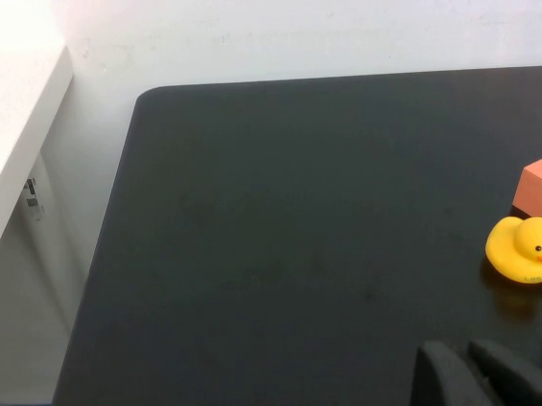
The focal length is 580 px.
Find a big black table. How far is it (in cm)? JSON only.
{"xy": [293, 249], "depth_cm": 48.6}
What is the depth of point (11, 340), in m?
1.02
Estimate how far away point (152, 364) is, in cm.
40.5
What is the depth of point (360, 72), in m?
0.70
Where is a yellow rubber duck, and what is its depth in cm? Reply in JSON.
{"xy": [515, 251], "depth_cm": 43.2}
